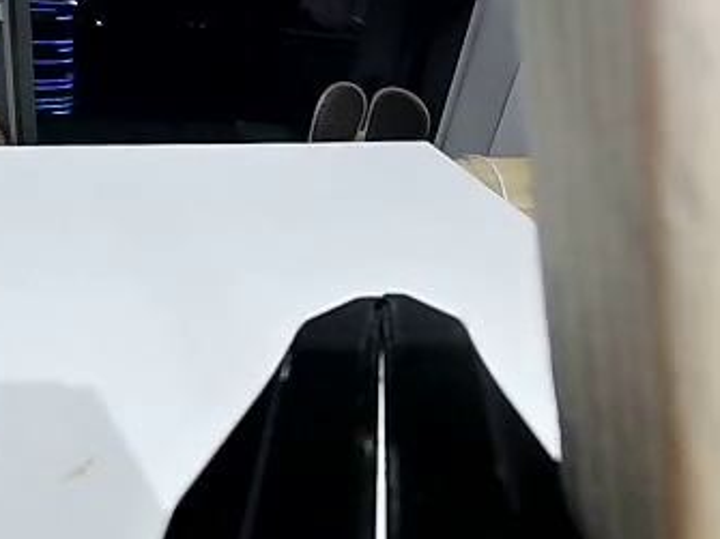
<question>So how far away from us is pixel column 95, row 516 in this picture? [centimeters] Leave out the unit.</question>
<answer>25.9</answer>
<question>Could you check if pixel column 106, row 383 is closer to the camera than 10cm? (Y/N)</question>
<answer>N.</answer>
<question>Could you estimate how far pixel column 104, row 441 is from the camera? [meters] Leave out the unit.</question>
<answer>0.290</answer>
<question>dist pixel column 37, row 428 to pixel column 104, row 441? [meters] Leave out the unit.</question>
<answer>0.028</answer>
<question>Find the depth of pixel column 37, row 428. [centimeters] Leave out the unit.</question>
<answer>28.6</answer>
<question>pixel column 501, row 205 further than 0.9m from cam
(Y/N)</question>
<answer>N.</answer>
